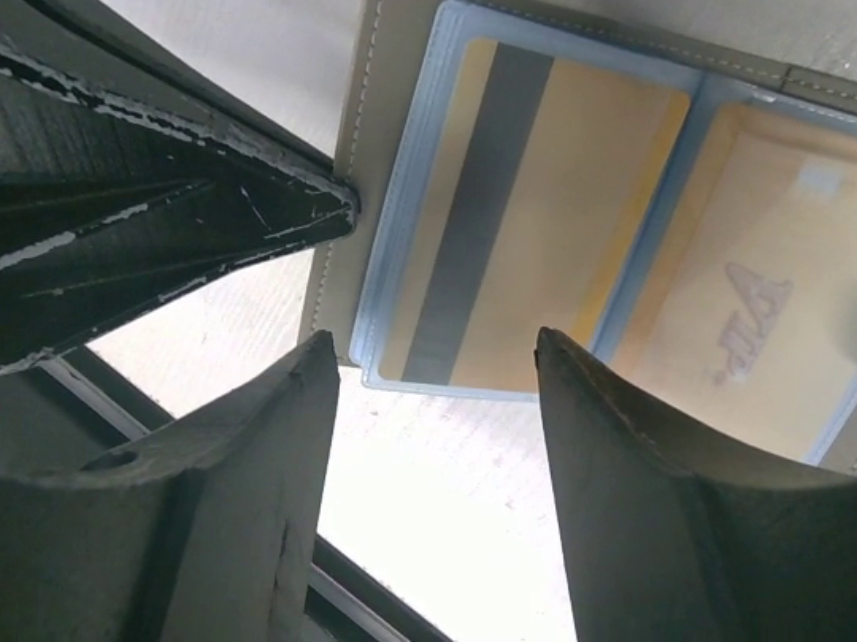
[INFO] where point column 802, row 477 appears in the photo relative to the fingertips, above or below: below
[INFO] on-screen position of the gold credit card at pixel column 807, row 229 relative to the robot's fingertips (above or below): above
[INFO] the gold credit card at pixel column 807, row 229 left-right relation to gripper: right
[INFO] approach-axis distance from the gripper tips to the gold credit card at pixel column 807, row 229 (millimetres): 23
